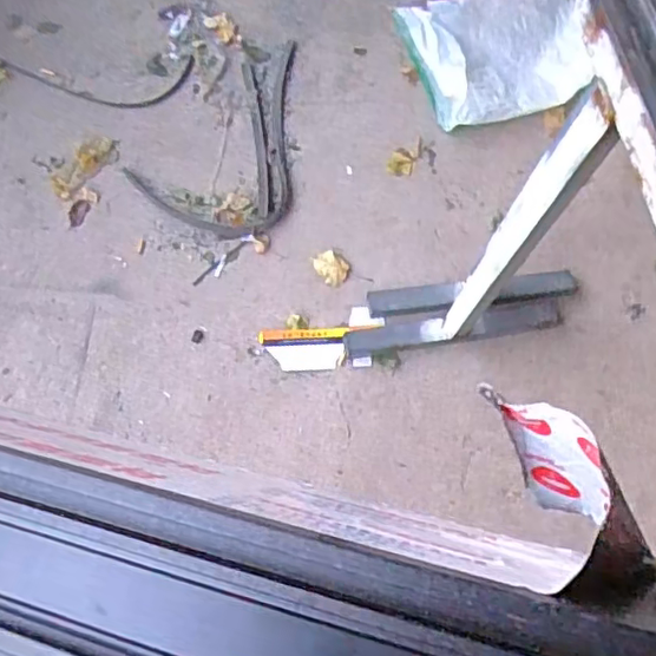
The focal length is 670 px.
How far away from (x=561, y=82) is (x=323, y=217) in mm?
806

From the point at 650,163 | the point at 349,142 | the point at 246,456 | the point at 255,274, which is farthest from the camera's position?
the point at 349,142

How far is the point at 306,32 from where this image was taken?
6.218 feet

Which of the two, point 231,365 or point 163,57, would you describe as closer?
point 231,365

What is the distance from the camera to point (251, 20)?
1911 mm

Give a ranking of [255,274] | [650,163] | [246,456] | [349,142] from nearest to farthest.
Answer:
[650,163] → [246,456] → [255,274] → [349,142]

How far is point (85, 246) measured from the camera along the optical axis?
162.5cm

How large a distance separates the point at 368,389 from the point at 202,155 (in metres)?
0.754

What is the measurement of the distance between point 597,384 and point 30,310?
1.341 meters

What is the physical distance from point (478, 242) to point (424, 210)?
16.1 centimetres

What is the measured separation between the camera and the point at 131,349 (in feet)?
4.995

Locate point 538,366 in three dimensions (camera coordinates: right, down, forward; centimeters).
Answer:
(49.6, 9.0, 158.9)

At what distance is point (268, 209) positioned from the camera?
1.690 m

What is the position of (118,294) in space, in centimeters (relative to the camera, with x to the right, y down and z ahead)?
(-49.2, -7.9, 158.3)

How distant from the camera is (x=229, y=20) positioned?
1919 mm

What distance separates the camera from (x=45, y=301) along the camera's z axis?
5.179 ft

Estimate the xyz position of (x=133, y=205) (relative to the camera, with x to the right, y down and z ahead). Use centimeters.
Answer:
(-48.0, -30.2, 166.9)

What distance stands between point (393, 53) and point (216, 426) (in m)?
1.149

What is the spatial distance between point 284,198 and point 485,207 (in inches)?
20.08

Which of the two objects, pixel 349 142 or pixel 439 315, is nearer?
pixel 439 315

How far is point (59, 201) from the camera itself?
5.500 feet

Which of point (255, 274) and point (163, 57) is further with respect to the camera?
point (163, 57)

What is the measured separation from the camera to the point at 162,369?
4.981ft
